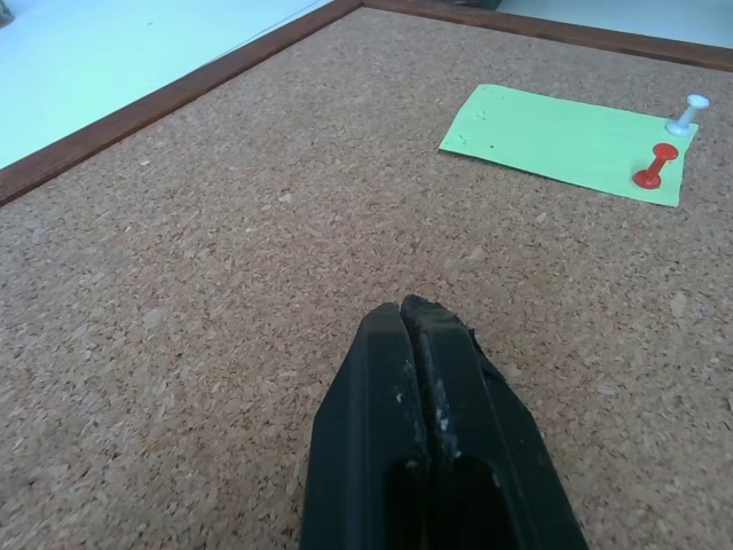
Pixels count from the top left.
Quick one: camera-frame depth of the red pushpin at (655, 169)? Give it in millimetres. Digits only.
136

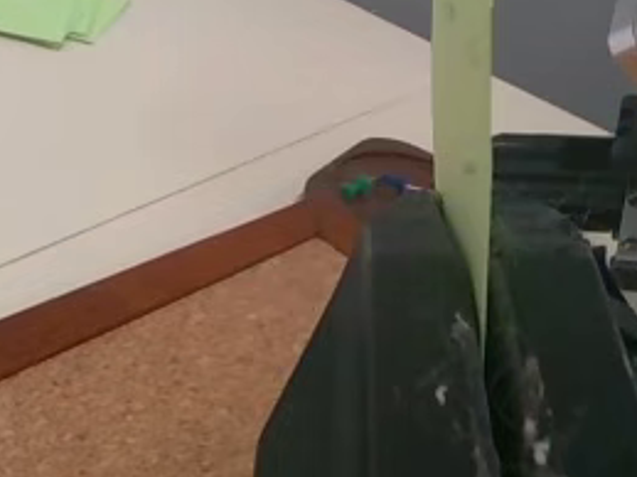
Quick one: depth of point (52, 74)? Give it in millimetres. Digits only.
454

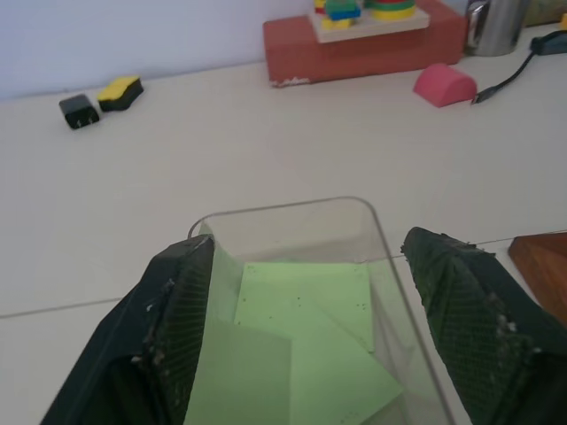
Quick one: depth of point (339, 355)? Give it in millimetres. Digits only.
191

